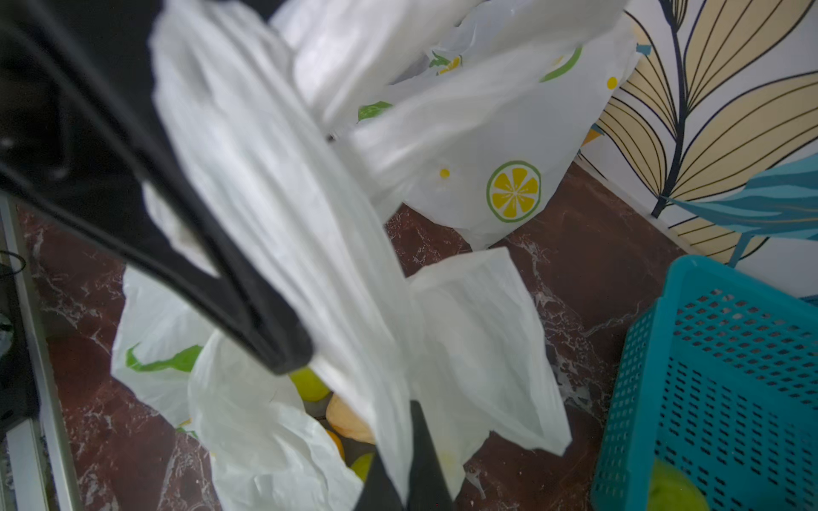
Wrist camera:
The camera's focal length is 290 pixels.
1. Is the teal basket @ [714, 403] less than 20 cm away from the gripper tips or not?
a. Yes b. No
b. No
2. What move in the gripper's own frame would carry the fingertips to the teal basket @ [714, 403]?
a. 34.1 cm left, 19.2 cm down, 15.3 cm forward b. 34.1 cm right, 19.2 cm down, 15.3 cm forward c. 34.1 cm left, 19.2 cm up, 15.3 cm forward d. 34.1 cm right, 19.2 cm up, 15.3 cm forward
b. 34.1 cm right, 19.2 cm down, 15.3 cm forward
